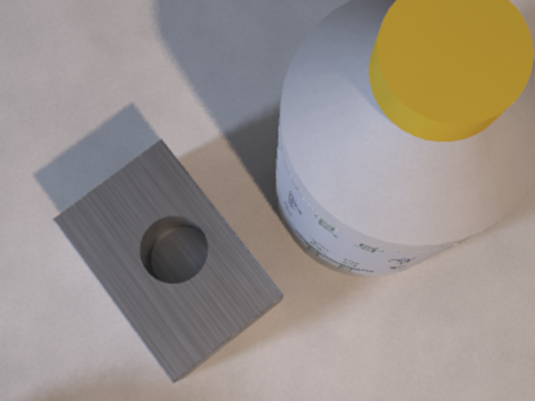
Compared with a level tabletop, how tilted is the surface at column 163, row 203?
0°
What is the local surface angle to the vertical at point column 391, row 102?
0°
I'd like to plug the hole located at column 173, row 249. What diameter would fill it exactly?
2.2 cm
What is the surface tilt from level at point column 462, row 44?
0°
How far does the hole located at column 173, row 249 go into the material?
2.5 cm
